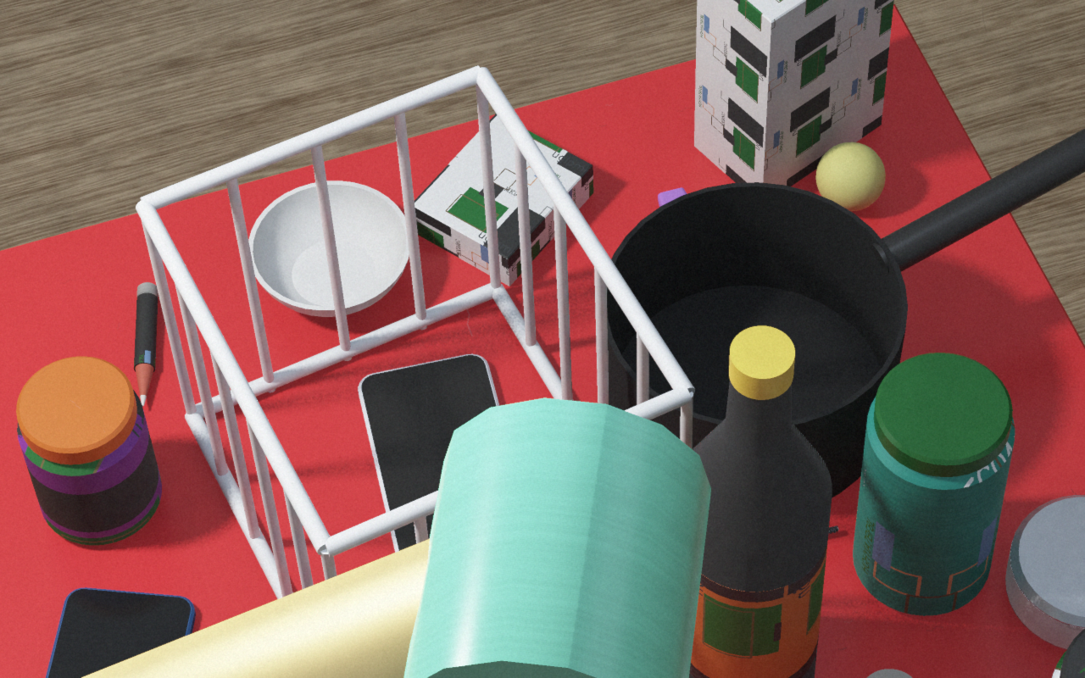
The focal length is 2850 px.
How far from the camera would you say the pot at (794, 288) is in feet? 5.6
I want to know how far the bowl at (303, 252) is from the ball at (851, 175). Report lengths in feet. 1.1
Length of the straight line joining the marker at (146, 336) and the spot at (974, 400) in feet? 1.7
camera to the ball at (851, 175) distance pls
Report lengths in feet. 5.6
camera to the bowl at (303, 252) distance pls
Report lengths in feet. 5.7
